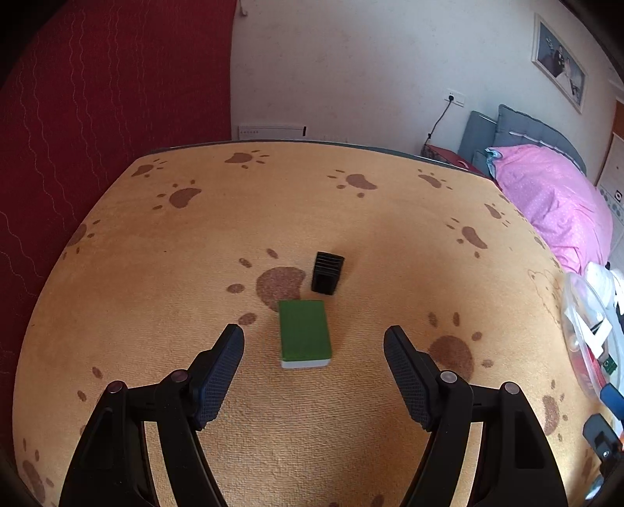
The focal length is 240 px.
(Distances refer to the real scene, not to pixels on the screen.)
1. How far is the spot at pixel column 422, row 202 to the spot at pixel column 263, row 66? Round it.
Approximately 130 centimeters.
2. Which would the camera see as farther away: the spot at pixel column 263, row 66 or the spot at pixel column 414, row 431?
The spot at pixel column 263, row 66.
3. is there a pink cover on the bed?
yes, there is
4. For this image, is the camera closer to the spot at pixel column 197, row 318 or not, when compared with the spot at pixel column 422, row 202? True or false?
True.
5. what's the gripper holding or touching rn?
Nothing, the jaws are open and empty.
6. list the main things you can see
two small blocks, paw-print cloth, gripper fingers, bed, framed picture, plastic container
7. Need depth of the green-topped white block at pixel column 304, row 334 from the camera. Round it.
Approximately 13 centimeters.
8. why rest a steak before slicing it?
Resting helps the meat hold on to its juices when you cut it.
